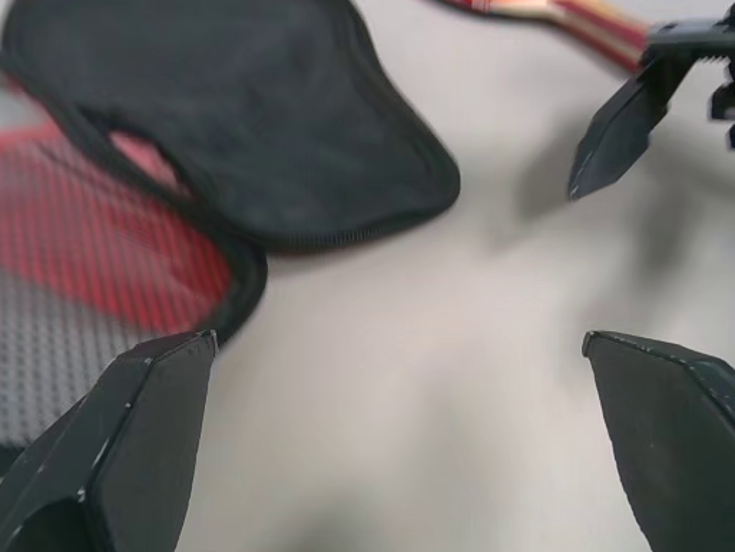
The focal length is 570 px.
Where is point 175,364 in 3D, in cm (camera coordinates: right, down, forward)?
(-2.9, 1.3, 8.3)

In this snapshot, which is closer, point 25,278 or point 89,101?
point 25,278

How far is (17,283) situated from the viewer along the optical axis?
0.558 feet

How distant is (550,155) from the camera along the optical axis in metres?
0.274

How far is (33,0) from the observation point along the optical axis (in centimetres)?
30.4

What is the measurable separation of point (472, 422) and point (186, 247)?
11.0 cm

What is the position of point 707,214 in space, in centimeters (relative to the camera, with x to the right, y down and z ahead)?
(15.2, -2.7, 25.4)

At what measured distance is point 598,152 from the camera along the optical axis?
20.1 cm

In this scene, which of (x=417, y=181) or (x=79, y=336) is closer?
(x=79, y=336)

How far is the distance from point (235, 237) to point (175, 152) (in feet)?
0.153

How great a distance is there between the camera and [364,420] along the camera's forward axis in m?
0.163

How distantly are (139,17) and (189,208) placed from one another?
16.9cm

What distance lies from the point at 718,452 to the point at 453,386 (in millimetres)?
109

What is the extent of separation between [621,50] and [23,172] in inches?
12.46

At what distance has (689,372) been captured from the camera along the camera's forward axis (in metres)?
0.076

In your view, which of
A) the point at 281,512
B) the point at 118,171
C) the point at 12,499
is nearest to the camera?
the point at 12,499

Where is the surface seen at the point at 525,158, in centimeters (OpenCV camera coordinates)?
(7.4, -5.5, 27.0)

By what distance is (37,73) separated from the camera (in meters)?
0.255

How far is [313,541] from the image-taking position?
0.136 meters

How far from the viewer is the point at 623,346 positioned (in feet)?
0.307

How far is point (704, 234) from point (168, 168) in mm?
223

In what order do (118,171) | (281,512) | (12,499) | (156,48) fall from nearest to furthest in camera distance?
(12,499), (281,512), (118,171), (156,48)

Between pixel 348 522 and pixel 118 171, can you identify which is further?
pixel 118 171
